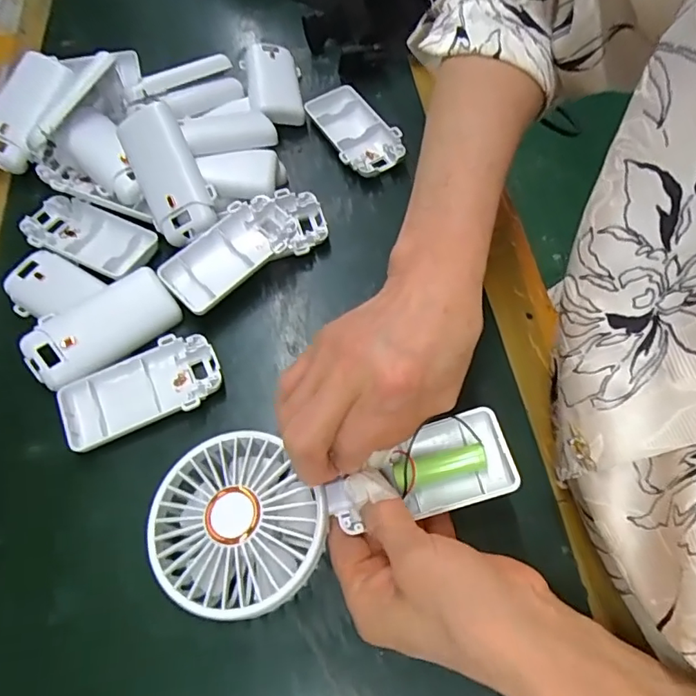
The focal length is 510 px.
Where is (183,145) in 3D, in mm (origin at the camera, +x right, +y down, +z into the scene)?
(-115, -142, 359)

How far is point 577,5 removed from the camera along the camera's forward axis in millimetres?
248

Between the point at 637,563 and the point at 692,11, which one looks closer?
the point at 692,11

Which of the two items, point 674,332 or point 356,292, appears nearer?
point 674,332

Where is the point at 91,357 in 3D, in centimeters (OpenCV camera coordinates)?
(-16.1, 0.6, 32.0)

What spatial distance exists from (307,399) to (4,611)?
0.20 metres

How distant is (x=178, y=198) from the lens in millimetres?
364

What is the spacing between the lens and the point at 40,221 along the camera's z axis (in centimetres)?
38.4

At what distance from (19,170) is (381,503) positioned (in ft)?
1.25

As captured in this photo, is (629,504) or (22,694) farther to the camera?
(22,694)

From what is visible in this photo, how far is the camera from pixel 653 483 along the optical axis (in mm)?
220

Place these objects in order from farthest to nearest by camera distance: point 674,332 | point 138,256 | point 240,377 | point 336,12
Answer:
point 336,12
point 138,256
point 240,377
point 674,332

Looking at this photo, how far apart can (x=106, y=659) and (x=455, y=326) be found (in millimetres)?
246

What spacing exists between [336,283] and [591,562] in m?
0.23

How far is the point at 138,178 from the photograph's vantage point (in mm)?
363

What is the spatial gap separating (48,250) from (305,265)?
0.596 ft

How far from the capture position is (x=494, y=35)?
26.8 cm

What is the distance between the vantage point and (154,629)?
0.27 m

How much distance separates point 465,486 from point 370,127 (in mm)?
295

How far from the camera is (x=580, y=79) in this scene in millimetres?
277

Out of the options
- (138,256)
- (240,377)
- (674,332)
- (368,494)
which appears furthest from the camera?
(138,256)

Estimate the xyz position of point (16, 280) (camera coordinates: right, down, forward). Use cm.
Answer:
(-22.8, -4.7, 35.2)

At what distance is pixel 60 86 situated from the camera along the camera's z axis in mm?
400
